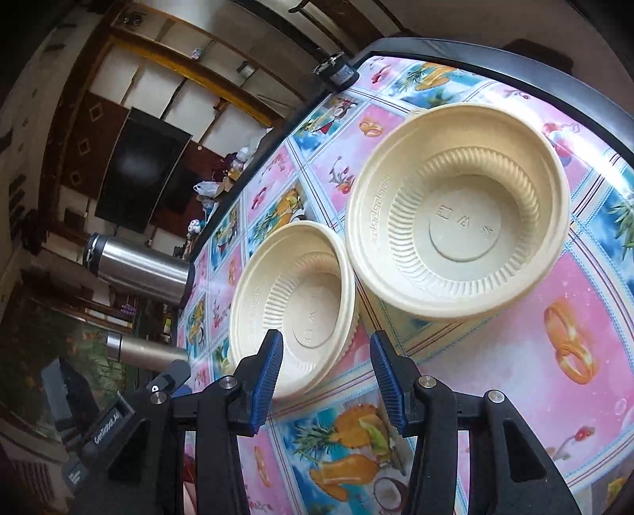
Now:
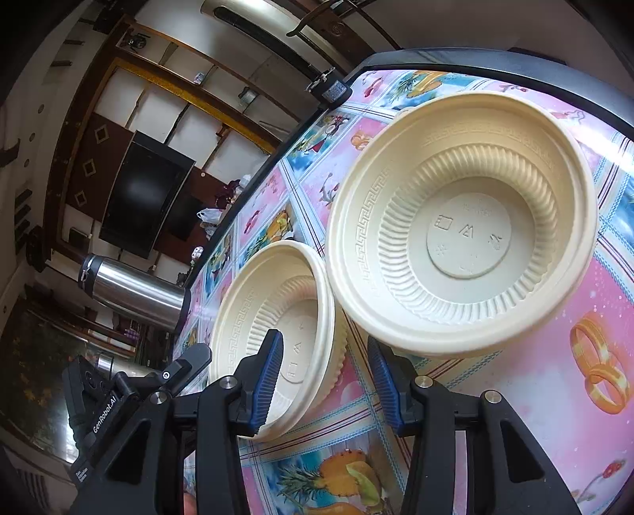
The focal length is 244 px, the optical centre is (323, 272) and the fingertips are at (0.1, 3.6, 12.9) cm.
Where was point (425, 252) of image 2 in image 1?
[428, 237]
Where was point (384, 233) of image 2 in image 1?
[393, 218]
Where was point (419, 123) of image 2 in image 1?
[428, 124]
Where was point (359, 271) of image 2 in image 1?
[373, 250]
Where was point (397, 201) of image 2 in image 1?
[405, 190]
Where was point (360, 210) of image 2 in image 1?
[373, 198]
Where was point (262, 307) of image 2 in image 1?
[278, 279]
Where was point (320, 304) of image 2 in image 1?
[342, 277]
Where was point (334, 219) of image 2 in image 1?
[352, 205]
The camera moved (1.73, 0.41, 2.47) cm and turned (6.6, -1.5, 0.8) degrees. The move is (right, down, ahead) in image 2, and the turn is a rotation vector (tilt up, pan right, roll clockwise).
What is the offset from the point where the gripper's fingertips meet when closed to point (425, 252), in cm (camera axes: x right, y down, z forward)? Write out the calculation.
In image 1: (428, 237)
Lens distortion: too large to triangulate
Depth ~ 14.3 cm
Right of the camera ~ 6.4 cm
Down from the camera ~ -1.3 cm
From the fingertips = (right, down, depth) - fingertips = (6.4, -1.3, 14.3) - (0.1, 3.6, 12.9) = (6.3, -4.9, 1.4) cm
Is that point where the fingertips would close? no
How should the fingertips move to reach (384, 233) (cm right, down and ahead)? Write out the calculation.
In image 1: (393, 218)
Lens distortion: too large to triangulate
Depth ~ 15.6 cm
Right of the camera = (x - centre x) * depth / focal length = (384 - 323) * 15.6 / 244 = 3.9 cm
Down from the camera = (y - centre y) * depth / focal length = (233 - 272) * 15.6 / 244 = -2.5 cm
From the fingertips = (right, down, depth) - fingertips = (3.9, -2.5, 15.6) - (0.1, 3.6, 12.9) = (3.8, -6.1, 2.7) cm
Is that point where the fingertips would close? no
